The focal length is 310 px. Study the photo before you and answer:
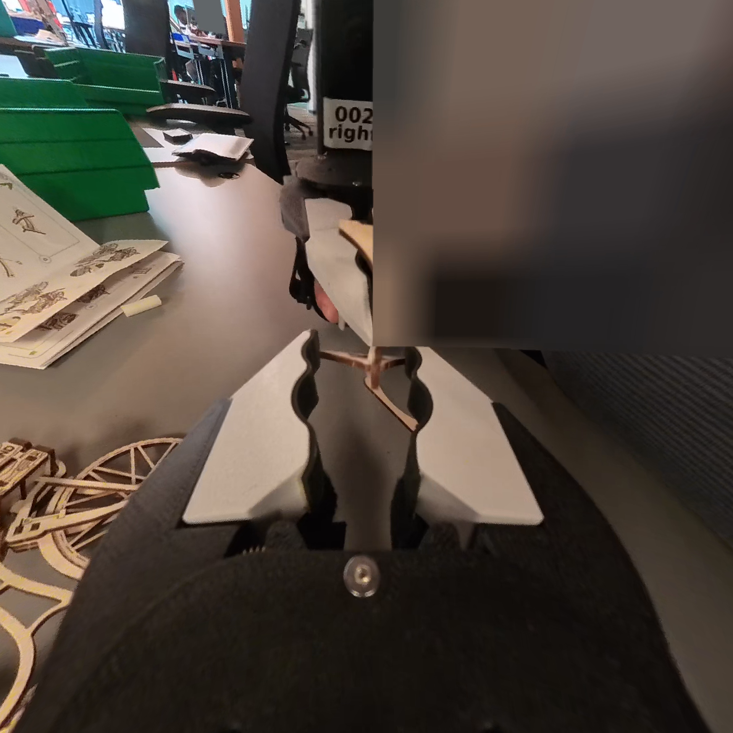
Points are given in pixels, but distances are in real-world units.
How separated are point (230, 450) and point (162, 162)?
2.164ft

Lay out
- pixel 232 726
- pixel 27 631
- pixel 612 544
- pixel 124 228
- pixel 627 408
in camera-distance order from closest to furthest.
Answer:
pixel 232 726
pixel 612 544
pixel 27 631
pixel 627 408
pixel 124 228

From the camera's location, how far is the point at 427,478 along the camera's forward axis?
70mm

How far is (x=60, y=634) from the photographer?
0.047 meters

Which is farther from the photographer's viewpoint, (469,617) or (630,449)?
(630,449)

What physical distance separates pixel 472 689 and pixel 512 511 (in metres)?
0.032

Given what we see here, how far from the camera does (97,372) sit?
0.207m

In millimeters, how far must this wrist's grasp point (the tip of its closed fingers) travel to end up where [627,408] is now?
172

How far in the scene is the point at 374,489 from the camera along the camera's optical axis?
0.560ft

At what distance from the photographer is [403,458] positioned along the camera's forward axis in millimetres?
186

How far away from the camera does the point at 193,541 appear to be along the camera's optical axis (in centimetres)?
5.8

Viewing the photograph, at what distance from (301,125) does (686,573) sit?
5.232m

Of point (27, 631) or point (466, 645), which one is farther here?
point (27, 631)

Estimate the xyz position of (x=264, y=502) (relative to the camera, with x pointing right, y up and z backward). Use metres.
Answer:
(-0.021, -0.029, -0.065)

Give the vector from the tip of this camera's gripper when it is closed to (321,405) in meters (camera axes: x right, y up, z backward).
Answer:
(-0.030, -0.041, -0.055)

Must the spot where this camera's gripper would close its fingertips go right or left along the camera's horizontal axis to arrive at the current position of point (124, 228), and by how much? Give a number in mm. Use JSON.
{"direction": "left", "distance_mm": 279}

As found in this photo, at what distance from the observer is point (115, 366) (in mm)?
212

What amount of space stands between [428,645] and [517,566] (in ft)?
0.072

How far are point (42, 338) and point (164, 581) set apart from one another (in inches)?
9.98

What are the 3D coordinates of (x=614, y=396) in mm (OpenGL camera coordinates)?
(159, -19, -197)

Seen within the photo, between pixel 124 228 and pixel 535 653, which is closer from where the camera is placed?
pixel 535 653

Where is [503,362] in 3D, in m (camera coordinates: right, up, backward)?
(0.115, 0.004, -0.258)

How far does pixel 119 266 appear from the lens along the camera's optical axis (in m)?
0.255

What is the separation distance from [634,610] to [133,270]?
0.369 metres

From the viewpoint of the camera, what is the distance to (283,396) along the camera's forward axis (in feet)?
0.308

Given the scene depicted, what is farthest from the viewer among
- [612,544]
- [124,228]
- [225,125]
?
[225,125]

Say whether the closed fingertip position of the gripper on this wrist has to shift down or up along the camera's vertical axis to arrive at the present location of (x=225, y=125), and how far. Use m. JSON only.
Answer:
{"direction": "up", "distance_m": 0.608}
